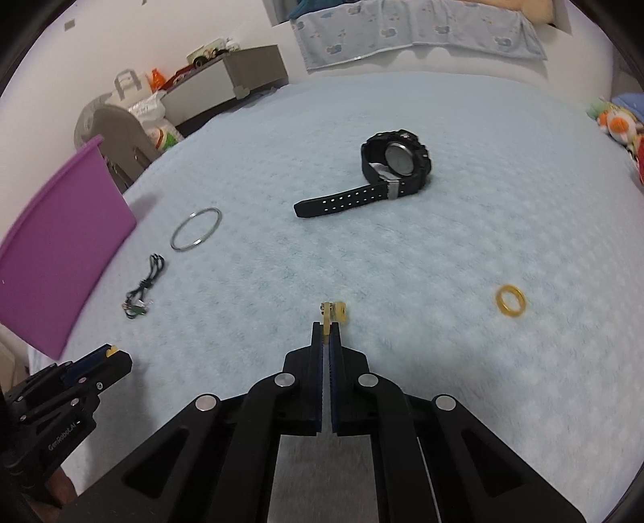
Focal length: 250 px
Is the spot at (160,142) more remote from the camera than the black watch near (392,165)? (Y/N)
Y
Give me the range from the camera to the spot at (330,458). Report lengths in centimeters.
9.7 cm
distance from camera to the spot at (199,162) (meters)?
0.444 m
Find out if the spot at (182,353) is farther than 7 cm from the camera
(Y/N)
Y
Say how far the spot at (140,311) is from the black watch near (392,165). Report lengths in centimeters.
29.2 cm
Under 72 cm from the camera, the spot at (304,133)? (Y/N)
Y
